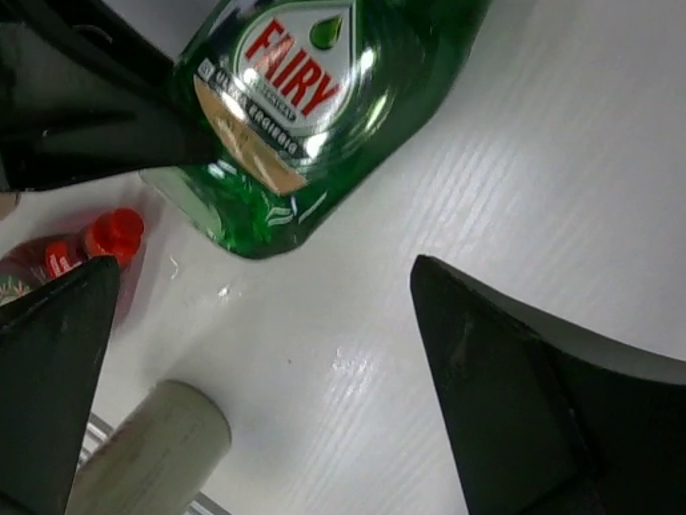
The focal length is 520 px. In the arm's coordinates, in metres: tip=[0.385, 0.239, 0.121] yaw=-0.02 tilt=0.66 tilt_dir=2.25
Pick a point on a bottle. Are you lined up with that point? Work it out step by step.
Bottle: at (336, 44)
Spot straight below the gripper: (339, 193)
Gap right in the image ≈ 0.000 m
Gap up in the image ≈ 0.057 m
Image right, in the arm's axes = (cos(yaw), sin(yaw)) = (cos(-0.02), sin(-0.02)) = (1.000, -0.020)
Image up, in the arm's axes = (-sin(yaw), cos(yaw)) = (0.020, 1.000)
Move = gap right * image right + gap up * image up = 0.000 * (1.000, -0.020) + 0.057 * (0.020, 1.000) = (0.001, 0.057) m
Goal = tip + move = (0.385, 0.239) + (0.001, 0.057) = (0.386, 0.296) m
Length of the move = sqrt(0.001^2 + 0.057^2) = 0.057 m
Lined up (within 0.02 m)? 0.057 >= 0.02, so no
